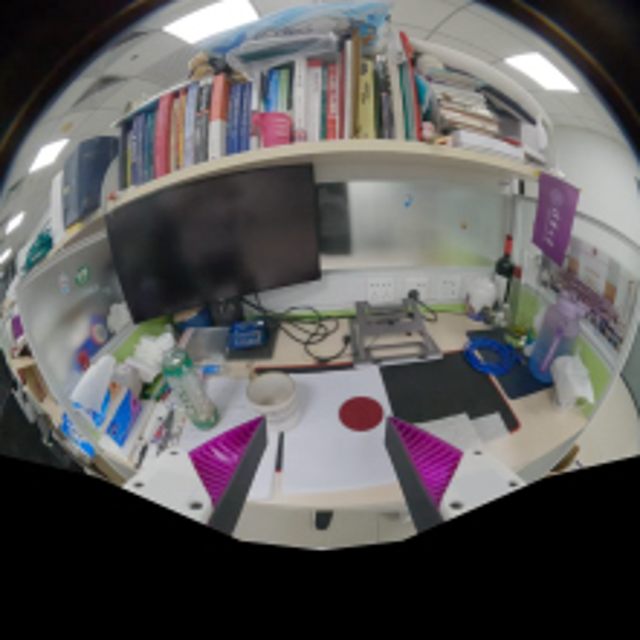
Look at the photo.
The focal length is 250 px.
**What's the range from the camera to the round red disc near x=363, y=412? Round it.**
46cm.

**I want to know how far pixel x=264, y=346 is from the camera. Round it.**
69cm.

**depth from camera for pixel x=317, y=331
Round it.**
74cm.

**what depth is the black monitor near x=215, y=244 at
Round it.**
57cm.

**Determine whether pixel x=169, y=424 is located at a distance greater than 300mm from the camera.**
Yes.

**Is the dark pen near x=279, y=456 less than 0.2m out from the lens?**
No.

